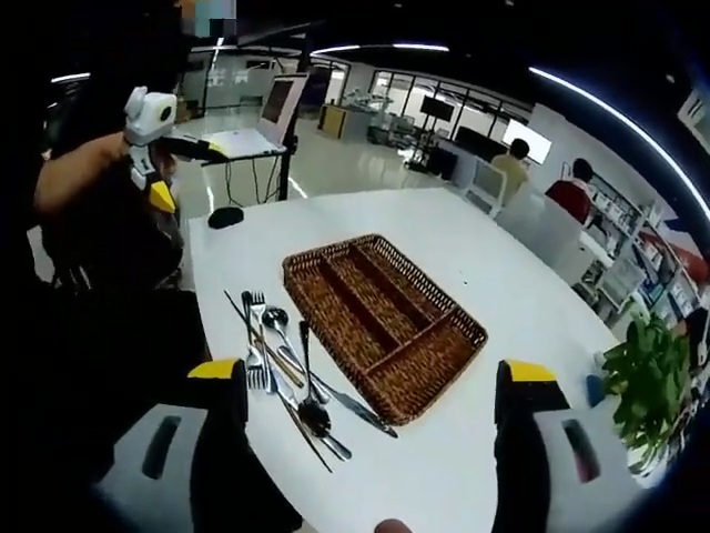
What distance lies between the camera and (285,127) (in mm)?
570

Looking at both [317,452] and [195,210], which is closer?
[317,452]

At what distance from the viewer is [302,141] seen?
388.7 centimetres

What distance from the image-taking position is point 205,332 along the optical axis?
310 mm

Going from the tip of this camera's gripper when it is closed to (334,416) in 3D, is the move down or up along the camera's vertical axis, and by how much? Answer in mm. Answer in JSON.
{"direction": "down", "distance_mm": 170}

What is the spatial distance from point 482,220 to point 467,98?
507.4cm

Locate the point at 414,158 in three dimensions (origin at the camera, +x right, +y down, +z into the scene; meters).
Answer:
(0.929, -2.037, 4.334)

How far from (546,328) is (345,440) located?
62.8 centimetres

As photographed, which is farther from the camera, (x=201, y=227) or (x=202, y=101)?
(x=202, y=101)

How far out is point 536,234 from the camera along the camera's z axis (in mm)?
948

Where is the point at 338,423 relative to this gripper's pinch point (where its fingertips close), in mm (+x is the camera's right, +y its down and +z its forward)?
(-53, 178, 141)

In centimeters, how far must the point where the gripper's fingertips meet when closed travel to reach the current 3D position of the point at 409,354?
28.4

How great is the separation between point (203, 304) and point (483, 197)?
2330mm

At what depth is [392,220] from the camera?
29.42 inches

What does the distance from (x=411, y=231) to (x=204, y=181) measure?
2519 mm

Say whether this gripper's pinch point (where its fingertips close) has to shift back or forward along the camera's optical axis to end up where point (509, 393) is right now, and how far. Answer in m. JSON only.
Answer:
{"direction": "back", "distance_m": 0.058}

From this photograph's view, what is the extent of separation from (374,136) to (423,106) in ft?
5.060

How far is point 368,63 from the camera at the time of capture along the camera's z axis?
4494 millimetres

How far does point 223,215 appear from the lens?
512 millimetres

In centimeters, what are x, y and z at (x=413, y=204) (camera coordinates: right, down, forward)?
(17.8, -21.5, 89.4)

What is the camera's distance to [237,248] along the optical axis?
479 millimetres

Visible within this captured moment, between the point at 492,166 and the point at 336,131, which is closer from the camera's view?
the point at 492,166

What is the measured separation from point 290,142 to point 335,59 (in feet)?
18.616

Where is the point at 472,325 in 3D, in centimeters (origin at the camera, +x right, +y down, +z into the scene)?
(20.8, 13.3, 42.1)

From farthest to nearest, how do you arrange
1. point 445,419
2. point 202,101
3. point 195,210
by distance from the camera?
point 202,101 > point 195,210 > point 445,419

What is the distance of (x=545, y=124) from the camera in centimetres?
321.0

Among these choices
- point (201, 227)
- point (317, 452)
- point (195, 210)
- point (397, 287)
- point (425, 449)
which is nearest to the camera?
point (317, 452)
